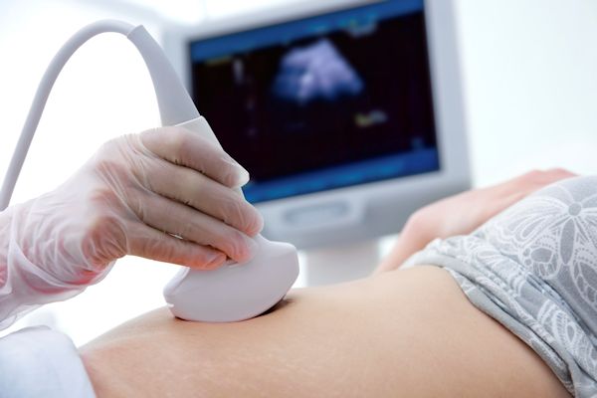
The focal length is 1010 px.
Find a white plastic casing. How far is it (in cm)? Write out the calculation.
Location: (232, 278)
Edges: (206, 120), (228, 321)
Span in the image = sqrt((228 - 206)^2 + (321 - 120)^2) = 202 px
Actual span ≈ 10.5 cm
Depth = focal length * actual span / span in the image = 1010 * 10.5 / 202 = 52.5 cm
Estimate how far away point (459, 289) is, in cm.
56.5
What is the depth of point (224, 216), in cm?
52.8
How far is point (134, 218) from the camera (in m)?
0.535
